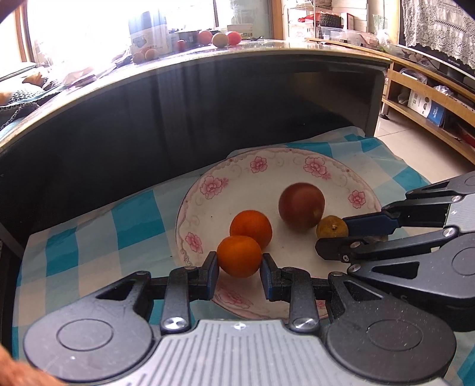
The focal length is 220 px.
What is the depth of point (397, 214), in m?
0.131
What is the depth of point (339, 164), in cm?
20.9
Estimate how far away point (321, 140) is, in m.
0.289
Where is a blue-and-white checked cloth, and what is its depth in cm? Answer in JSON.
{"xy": [78, 256], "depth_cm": 19.4}
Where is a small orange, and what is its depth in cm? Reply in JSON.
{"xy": [240, 254], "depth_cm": 13.8}
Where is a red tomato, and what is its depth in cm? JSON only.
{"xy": [234, 38], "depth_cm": 28.5}
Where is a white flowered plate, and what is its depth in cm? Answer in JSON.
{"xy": [251, 180], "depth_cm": 23.5}
